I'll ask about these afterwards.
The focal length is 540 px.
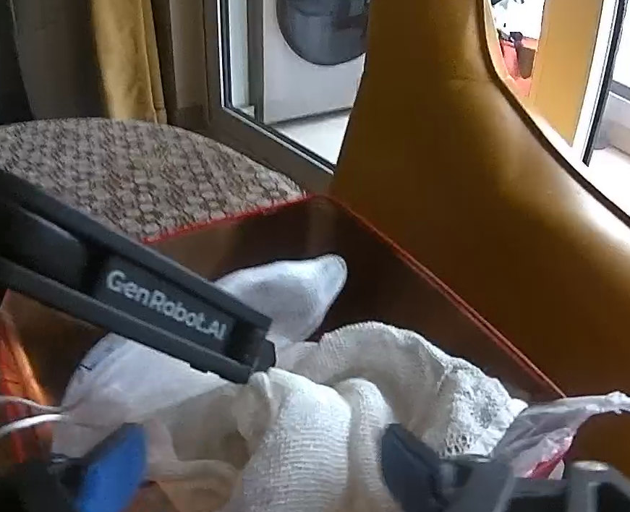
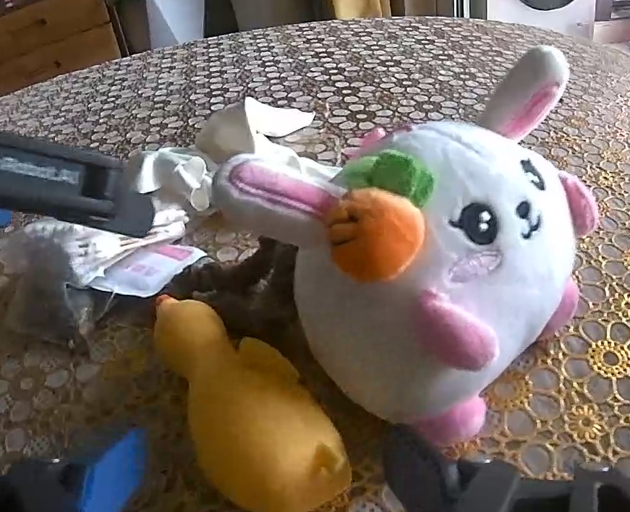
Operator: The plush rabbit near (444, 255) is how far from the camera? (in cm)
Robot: 13 cm.
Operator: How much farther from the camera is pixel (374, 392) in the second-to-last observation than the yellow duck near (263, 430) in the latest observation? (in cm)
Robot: 3 cm.
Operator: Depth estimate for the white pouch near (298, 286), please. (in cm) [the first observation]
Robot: 21 cm.
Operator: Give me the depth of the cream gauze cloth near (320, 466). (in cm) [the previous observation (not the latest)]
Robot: 14 cm.
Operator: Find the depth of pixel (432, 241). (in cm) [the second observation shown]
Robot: 13 cm.
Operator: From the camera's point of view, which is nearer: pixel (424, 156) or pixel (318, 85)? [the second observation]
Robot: Pixel (424, 156).
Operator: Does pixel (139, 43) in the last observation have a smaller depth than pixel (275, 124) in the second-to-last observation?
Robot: Yes.
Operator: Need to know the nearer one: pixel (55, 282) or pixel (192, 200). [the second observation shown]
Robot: Pixel (55, 282).
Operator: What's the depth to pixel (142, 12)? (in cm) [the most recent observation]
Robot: 143 cm.
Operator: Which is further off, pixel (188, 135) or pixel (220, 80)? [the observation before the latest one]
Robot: Pixel (220, 80).
